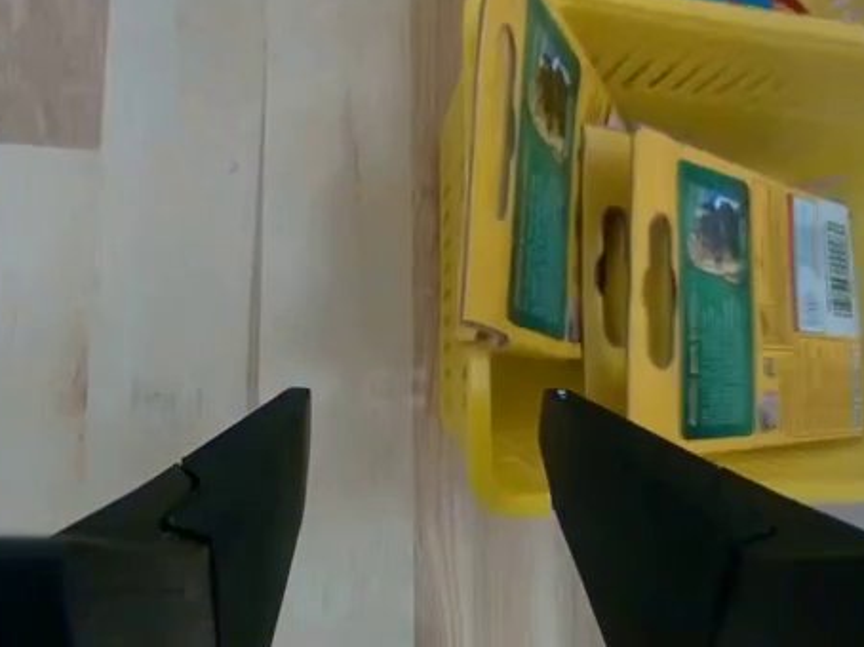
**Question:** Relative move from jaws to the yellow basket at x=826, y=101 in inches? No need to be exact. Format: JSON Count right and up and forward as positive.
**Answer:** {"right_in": 5, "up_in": 2, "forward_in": 3}

